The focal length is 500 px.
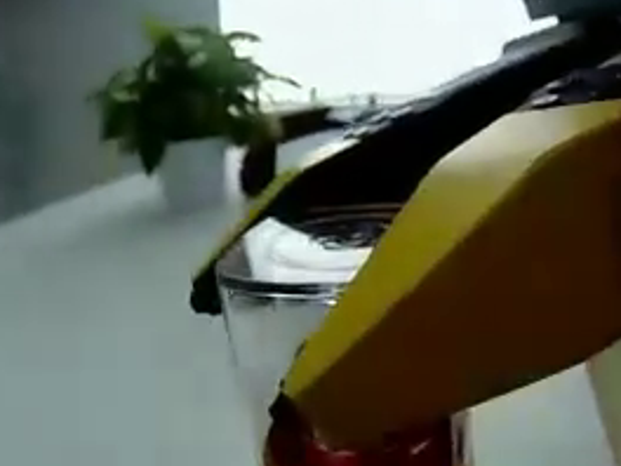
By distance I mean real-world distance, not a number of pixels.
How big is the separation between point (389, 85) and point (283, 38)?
53.0cm

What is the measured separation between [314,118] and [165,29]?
389 mm

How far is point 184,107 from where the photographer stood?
82.9cm

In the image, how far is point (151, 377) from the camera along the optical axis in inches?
13.98

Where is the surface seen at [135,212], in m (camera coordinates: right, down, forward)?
(-0.353, -0.044, 0.963)

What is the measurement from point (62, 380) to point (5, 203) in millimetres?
2877

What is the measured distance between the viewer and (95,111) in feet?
7.875

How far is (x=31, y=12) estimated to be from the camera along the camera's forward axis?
2.322m

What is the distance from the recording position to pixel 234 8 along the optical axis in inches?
85.21

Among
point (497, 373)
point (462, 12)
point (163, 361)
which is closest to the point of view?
point (497, 373)

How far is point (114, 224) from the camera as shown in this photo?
879 mm

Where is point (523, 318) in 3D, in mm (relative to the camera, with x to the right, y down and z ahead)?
(26, 10, 56)

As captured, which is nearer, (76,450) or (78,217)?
(76,450)

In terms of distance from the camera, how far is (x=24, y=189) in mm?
2613

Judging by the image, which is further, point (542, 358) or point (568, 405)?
point (568, 405)

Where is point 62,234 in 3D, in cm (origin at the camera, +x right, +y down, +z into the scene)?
(-47.2, -0.5, 86.5)

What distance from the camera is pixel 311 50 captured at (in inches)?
84.94

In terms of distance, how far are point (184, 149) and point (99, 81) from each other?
185.4 cm

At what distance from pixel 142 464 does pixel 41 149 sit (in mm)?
2744

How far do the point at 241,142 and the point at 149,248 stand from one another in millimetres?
315

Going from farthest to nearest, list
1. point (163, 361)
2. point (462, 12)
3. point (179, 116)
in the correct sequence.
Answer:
point (462, 12), point (179, 116), point (163, 361)

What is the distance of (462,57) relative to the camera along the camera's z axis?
2027 mm
